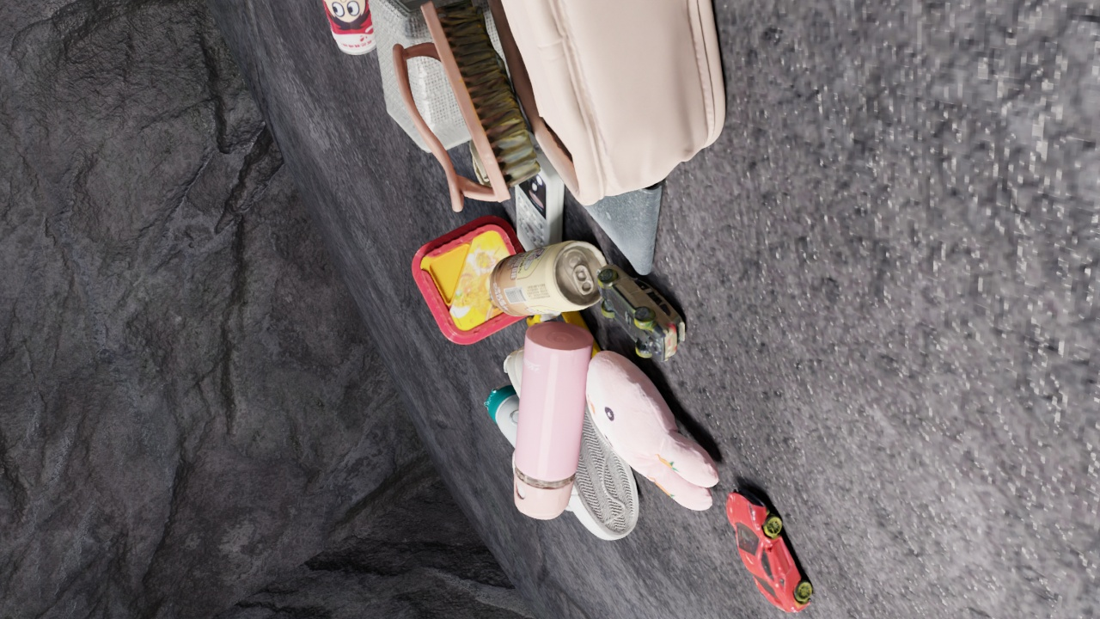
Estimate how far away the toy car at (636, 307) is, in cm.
60.6
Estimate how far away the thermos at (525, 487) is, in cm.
107.9
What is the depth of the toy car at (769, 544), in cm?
62.9
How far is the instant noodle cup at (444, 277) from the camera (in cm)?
86.9
